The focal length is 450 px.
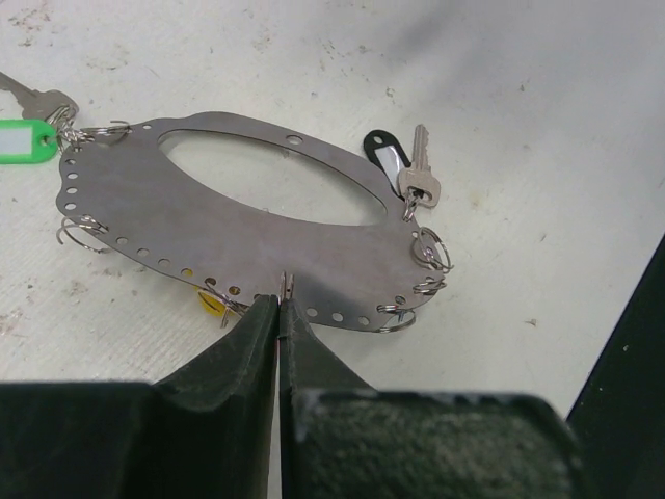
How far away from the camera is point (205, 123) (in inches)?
9.13

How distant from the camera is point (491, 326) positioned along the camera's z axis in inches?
9.17

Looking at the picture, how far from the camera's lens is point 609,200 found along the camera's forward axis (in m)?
0.278

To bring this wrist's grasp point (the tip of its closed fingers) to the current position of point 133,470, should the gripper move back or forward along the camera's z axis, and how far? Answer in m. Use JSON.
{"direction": "back", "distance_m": 0.115}

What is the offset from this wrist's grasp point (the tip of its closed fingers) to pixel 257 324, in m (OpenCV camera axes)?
(-0.001, 0.000, -0.035)

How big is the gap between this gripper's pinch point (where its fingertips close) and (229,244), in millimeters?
59

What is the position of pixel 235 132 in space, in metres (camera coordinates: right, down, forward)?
(-0.051, -0.061, 0.233)

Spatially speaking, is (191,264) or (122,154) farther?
(122,154)

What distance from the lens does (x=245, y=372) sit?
83 mm

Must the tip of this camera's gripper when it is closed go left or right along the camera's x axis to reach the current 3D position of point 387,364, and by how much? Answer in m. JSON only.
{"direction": "right", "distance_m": 0.043}

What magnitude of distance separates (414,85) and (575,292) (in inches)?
5.83

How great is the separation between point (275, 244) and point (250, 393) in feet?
0.426

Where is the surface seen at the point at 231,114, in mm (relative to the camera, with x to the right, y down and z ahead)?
(-54, -72, 237)

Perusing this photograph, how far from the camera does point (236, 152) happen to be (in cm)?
23.5

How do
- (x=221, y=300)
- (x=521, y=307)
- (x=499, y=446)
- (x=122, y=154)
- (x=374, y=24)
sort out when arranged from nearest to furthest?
(x=499, y=446) < (x=221, y=300) < (x=122, y=154) < (x=521, y=307) < (x=374, y=24)

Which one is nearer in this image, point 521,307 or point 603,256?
point 521,307

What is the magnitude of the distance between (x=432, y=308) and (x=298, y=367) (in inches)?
6.06

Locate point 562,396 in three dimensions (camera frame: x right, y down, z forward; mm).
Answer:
(113, 72, 229)

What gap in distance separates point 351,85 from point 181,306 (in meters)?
0.160

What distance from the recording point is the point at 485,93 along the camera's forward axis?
286mm

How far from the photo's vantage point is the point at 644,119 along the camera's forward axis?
0.308m

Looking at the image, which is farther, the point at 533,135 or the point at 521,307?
the point at 533,135

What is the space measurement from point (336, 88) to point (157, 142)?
10.7 centimetres

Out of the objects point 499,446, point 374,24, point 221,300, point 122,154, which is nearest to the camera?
point 499,446

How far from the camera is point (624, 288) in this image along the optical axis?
259 millimetres

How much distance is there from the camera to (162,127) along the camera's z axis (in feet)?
0.743

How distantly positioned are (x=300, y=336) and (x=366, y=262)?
0.111 meters
